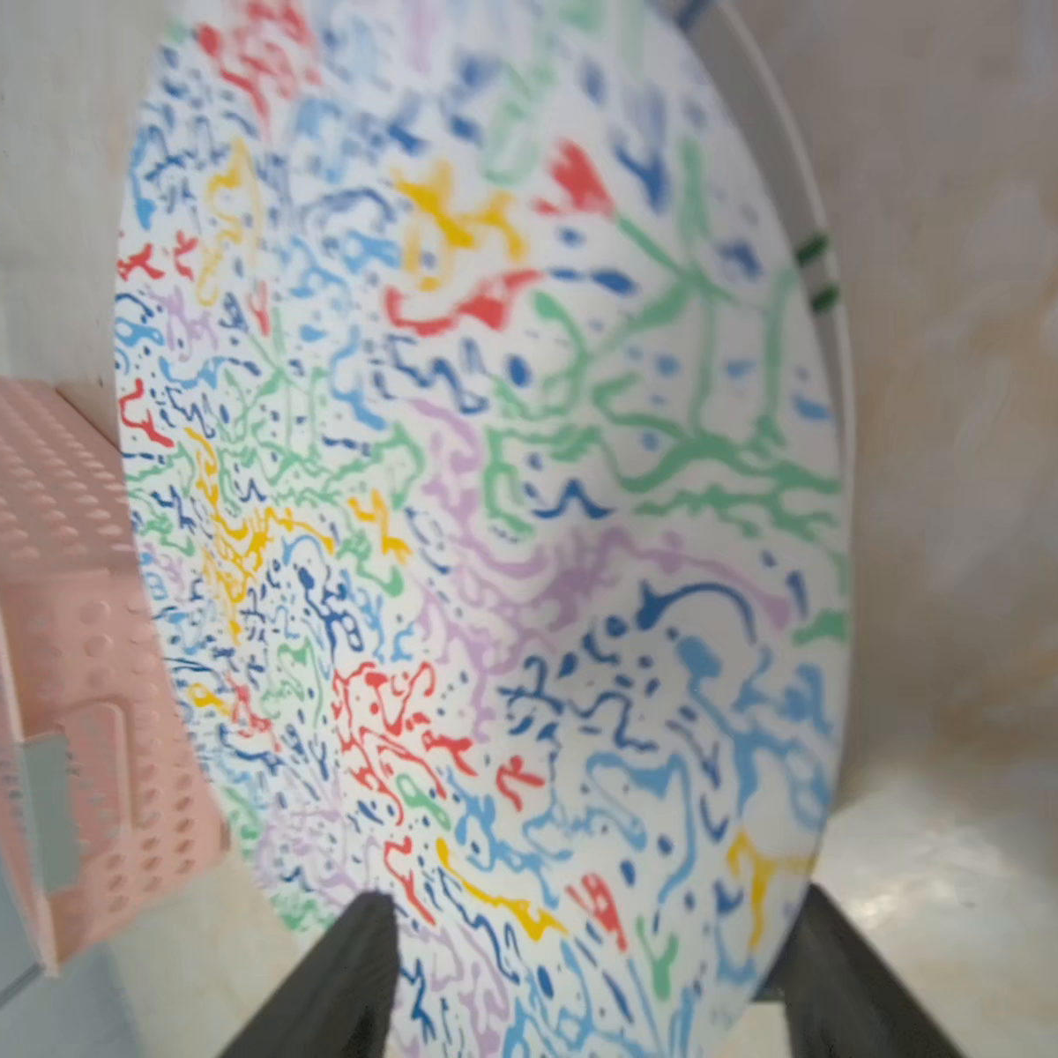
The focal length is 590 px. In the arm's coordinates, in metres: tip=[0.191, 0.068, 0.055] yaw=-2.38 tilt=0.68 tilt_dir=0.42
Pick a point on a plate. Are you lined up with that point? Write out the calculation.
Plate: at (478, 409)
Going straight down, the gripper lands at: (614, 864)
Gap right in the image ≈ -0.037 m
Gap up in the image ≈ 0.070 m
Image right, in the arm's axes = (cos(yaw), sin(yaw)) = (cos(-2.38), sin(-2.38)) = (-0.724, -0.690)
Image up, in the arm's axes = (-sin(yaw), cos(yaw)) = (0.690, -0.724)
Move = gap right · image right + gap up · image up = -0.037 · (-0.724, -0.690) + 0.070 · (0.690, -0.724) = (0.075, -0.025) m
Target = tip + move = (0.191, 0.068) + (0.075, -0.025) = (0.266, 0.043) m
Length of the move = √(0.075² + (-0.025)²) = 0.079 m
Lined up (within 0.02 m)? 0.079 ≥ 0.02, so no
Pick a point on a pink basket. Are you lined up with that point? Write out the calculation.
Pink basket: at (49, 681)
Going straight down, the gripper lands at: (614, 864)
Gap right in the image ≈ -0.234 m
Gap up in the image ≈ -0.025 m, after correcting for the viewing angle (in raw pixels, the point is above the landing spot)
Image right, in the arm's axes = (cos(yaw), sin(yaw)) = (cos(-2.38), sin(-2.38)) = (-0.724, -0.690)
Image up, in the arm's axes = (-sin(yaw), cos(yaw)) = (0.690, -0.724)
Move = gap right · image right + gap up · image up = -0.234 · (-0.724, -0.690) + (-0.025) · (0.690, -0.724) = (0.152, 0.180) m
Target = tip + move = (0.191, 0.068) + (0.152, 0.180) = (0.343, 0.248) m
Length of the move = √(0.152² + 0.180²) = 0.236 m
Lined up (within 0.02 m)? 0.236 ≥ 0.02, so no
